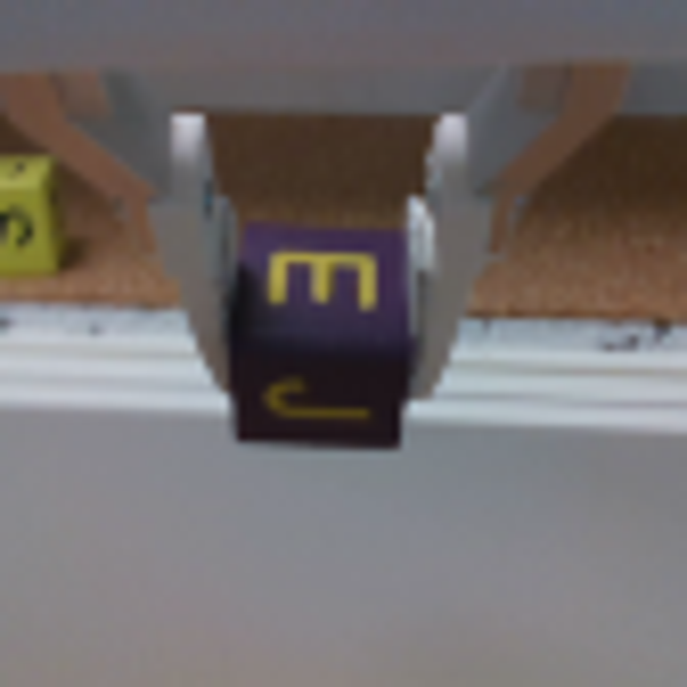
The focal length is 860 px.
> In this image, is the surface at (502, 560) over 26 centimeters away from the camera? Yes or no?
No
> What is the depth value of the small yellow-green block seen at (20, 224)? Reply in plain English.
Approximately 30.4 centimeters.
> How far away does the surface at (642, 535) sit from the point where this was shot? Reply in plain English.
Depth: 20.4 centimeters.
> So how far away from us is the surface at (151, 437) in this picture? Reply in plain English.
The depth is 24.0 centimeters.
> Is the surface at (576, 249) nearer the camera than the surface at (273, 543), or is it the reverse? Reply in plain English.
Looks like the surface at (273, 543).
> Estimate the distance from the camera to the surface at (560, 617). Reply in plain English.
18.7 centimeters from the camera.
> Next, the distance between the surface at (502, 560) and the small yellow-green block seen at (20, 224). Reply in plain English.
About 20.5 centimeters.
